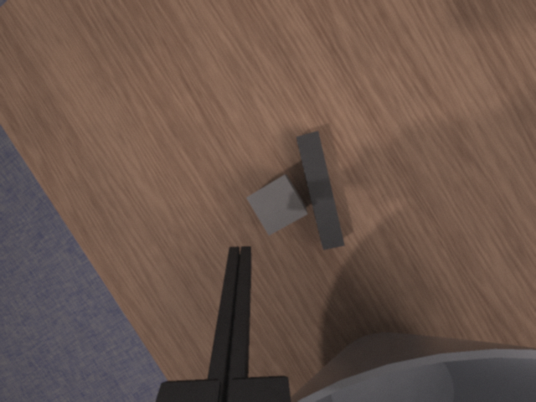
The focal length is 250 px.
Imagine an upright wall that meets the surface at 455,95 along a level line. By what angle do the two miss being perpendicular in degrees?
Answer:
about 0 degrees
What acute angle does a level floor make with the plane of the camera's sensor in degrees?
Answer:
about 9 degrees
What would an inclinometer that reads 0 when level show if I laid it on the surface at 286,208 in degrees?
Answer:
about 0 degrees
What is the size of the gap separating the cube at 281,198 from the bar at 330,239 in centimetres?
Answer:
about 0.5 cm
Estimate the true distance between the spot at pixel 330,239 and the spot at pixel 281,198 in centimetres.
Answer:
about 4.6 cm
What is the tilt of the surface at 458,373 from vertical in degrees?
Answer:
about 33 degrees
